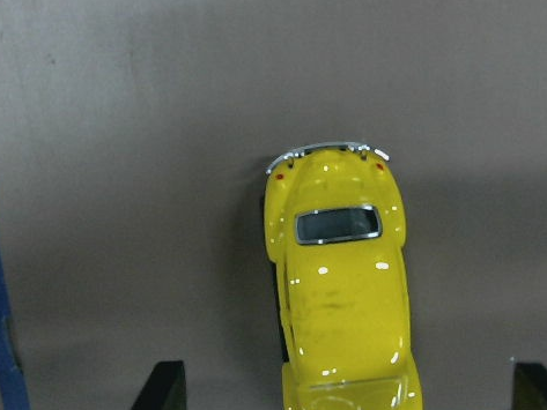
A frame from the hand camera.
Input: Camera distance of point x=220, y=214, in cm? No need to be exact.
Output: ~18 cm
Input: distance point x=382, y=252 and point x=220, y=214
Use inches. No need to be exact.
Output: ~2 in
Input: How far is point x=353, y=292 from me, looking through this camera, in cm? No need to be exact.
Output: ~16 cm
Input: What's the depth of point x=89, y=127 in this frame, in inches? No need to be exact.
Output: ~7 in
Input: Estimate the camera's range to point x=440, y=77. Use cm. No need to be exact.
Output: ~17 cm
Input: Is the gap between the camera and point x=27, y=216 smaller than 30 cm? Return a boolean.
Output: true
